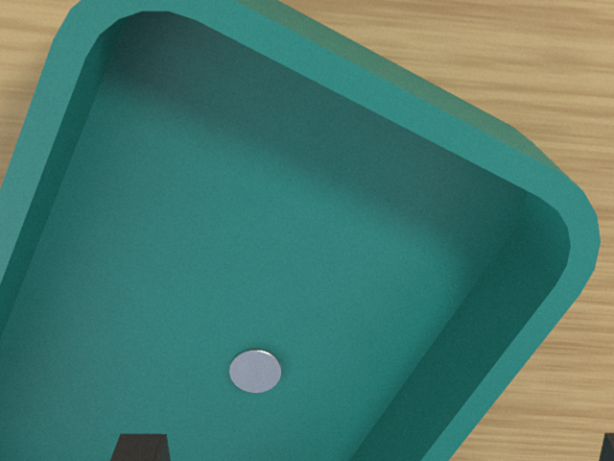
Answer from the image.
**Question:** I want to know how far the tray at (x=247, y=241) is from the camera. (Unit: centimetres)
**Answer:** The tray sits about 21.7 cm away.

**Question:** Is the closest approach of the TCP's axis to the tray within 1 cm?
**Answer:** No

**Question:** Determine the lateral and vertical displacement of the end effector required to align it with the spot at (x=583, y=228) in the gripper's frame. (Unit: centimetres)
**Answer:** The offset is 5.7 cm to the right and 1.7 cm up.

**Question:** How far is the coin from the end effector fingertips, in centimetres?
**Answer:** About 11.4 cm straight-line.

